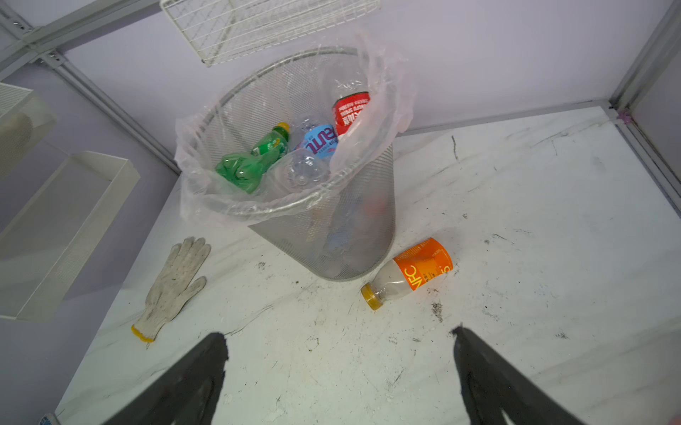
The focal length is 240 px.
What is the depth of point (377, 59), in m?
0.251
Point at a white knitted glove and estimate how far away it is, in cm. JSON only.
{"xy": [173, 280], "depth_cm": 56.8}
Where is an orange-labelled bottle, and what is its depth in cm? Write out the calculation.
Position in the image: (409, 272)
Opposite edges: (363, 296), (446, 250)
Span in pixels = √((446 − 363)² + (296 − 250)²) = 95 px
True span ≈ 14.7 cm
Depth = focal length × true span ÷ span in pixels = 240 × 14.7 ÷ 95 = 37.1 cm
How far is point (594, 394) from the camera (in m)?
0.289
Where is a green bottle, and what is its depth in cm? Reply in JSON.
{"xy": [270, 143], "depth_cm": 35.9}
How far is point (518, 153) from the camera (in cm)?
47.9
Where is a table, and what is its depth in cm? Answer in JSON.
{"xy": [516, 184], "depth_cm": 44.8}
